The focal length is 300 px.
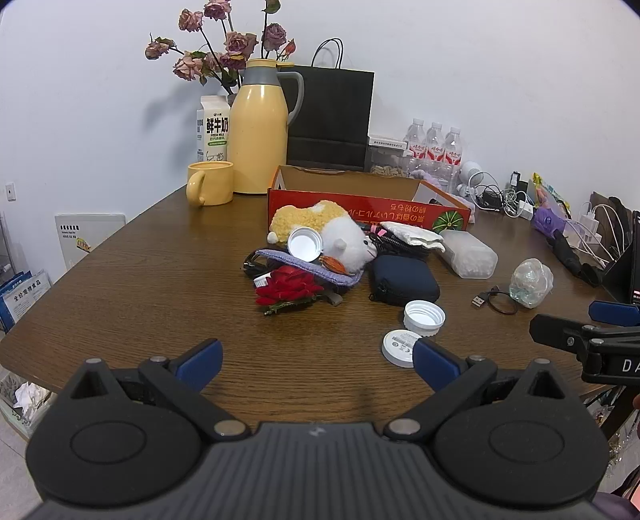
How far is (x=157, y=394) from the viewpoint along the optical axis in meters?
0.07

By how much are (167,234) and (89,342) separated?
250 mm

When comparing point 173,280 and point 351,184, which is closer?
point 173,280

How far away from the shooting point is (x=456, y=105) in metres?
0.77

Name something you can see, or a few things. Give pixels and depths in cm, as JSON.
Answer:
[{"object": "black bag", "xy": [330, 116], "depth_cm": 70.8}, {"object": "white cap", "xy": [424, 318], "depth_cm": 27.0}, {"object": "small white disc", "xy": [400, 347], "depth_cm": 23.7}, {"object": "plush toy", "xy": [320, 228], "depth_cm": 35.9}, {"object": "mug", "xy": [210, 182], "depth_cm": 53.3}, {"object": "table", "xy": [120, 280], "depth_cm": 29.8}]

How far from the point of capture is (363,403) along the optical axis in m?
0.20

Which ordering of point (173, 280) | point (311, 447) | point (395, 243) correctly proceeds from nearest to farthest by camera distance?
point (311, 447) < point (173, 280) < point (395, 243)

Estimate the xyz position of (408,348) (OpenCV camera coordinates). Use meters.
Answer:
(0.075, 0.068, 0.236)

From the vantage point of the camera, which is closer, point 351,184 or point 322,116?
point 351,184

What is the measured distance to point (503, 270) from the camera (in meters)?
0.42

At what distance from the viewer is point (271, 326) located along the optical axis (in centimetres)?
26.3

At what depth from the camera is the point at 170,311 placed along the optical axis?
264 mm

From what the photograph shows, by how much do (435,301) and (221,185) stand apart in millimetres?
445

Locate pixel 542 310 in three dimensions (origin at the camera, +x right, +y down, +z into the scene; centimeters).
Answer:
(30.7, 6.0, 32.2)

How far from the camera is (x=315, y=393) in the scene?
200 mm

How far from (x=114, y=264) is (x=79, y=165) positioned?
0.90m

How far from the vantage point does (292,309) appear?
288 mm

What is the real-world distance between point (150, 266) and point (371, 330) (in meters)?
0.27
